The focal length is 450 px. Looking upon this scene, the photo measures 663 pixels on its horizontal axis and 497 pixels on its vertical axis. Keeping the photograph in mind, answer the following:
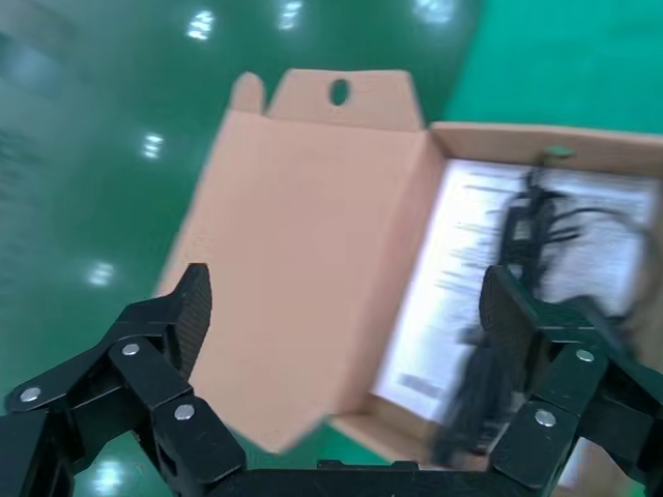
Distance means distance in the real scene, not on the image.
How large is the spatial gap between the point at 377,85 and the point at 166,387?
36.8 cm

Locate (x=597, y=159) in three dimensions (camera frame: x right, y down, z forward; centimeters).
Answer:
(16.8, -5.6, 28.8)

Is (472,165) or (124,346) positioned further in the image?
(472,165)

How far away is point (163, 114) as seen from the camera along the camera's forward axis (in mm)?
557

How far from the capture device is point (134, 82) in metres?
0.608

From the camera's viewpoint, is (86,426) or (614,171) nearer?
(86,426)

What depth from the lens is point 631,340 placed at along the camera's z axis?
0.264m

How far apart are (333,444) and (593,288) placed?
0.217 metres

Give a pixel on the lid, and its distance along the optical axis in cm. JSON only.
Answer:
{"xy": [315, 249], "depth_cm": 36.9}

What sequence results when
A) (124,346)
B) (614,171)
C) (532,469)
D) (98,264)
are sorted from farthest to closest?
(98,264) > (614,171) > (124,346) > (532,469)

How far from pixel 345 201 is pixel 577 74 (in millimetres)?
188

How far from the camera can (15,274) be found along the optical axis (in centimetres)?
64.4

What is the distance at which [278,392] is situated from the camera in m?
0.355

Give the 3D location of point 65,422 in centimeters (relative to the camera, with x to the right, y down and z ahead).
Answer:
(-5.8, 3.8, 9.6)

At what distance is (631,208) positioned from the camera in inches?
11.04

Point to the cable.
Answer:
[527, 224]

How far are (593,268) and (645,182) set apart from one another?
0.061 metres

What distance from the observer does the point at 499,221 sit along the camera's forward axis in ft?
1.066

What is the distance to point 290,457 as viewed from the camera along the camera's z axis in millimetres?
362
